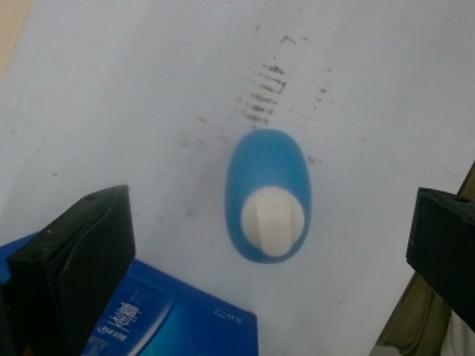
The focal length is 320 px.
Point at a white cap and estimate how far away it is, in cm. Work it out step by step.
Location: (273, 217)
Edge pixels: (249, 196), (294, 242)
Apparent span = √((294 - 249)² + (242 - 196)²) = 64 px
Real span ≈ 3.3 cm
Distance from the camera = focal length · real span / apparent span = 320 · 3.3 / 64 = 16.5 cm
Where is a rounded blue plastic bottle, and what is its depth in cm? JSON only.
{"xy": [269, 196], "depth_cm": 16.6}
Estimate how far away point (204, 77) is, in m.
0.34
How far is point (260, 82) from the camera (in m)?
0.34
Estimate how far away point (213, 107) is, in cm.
34.6
